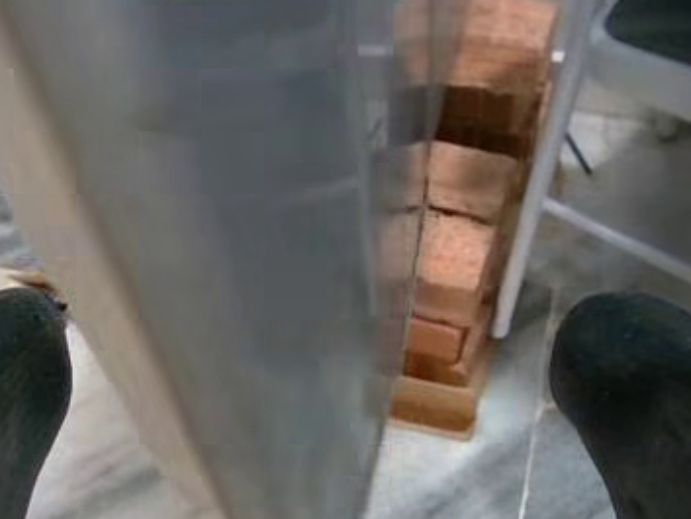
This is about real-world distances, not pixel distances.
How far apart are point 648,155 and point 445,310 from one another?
45.9cm

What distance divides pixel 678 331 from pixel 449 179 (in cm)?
75.9

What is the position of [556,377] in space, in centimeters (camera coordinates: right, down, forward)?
(2.6, 1.5, 10.2)

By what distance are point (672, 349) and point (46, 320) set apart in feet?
0.225

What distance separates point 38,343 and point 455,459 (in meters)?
0.794

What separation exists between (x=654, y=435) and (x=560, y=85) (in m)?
0.682

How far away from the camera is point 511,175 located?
2.764 ft

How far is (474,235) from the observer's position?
787 mm

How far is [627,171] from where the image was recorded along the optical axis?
1066 mm

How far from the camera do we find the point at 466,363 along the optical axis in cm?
83.8

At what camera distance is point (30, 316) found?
88 millimetres

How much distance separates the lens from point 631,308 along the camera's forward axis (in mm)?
94

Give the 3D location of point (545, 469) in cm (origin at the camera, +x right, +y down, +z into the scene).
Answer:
(20.2, 21.4, 82.7)

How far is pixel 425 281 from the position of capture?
0.767 meters

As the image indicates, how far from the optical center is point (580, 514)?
79.7cm

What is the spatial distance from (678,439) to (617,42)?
0.612 m

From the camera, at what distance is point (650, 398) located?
8.4 centimetres

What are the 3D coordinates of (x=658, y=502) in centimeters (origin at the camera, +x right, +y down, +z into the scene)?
(3.2, 2.5, 8.4)
